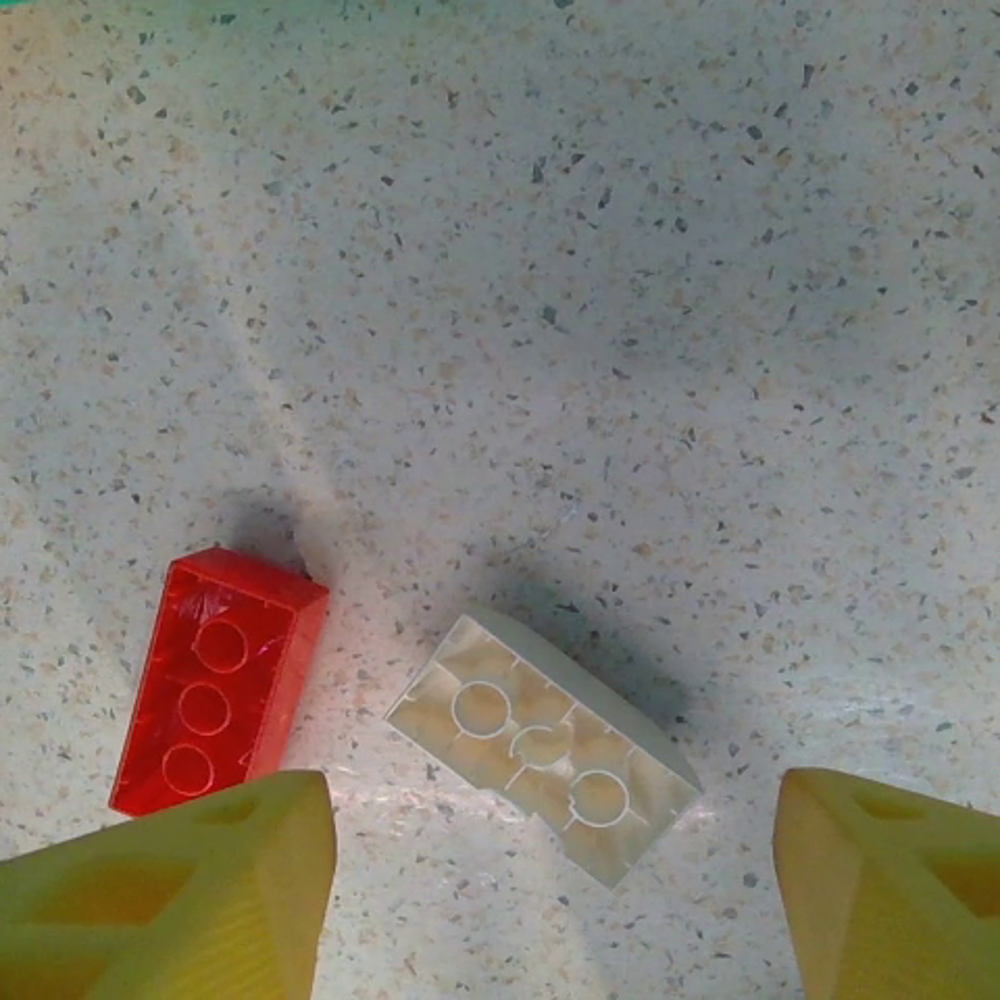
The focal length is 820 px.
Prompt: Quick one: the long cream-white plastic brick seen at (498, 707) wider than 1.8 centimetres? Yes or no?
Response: Yes

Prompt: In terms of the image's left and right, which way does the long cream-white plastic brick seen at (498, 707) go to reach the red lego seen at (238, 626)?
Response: Left

